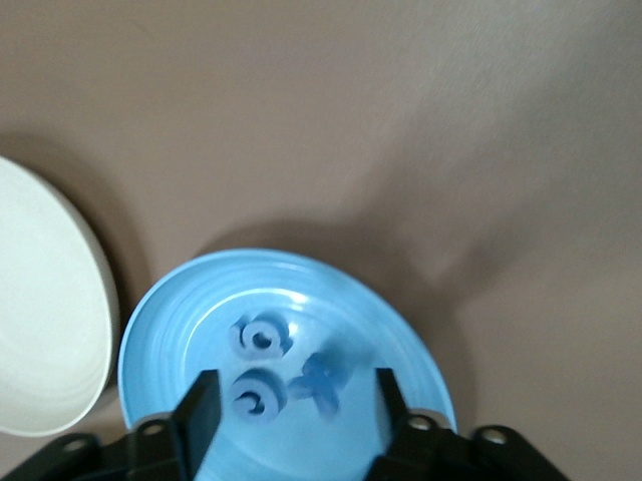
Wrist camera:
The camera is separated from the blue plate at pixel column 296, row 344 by 22.5 centimetres.
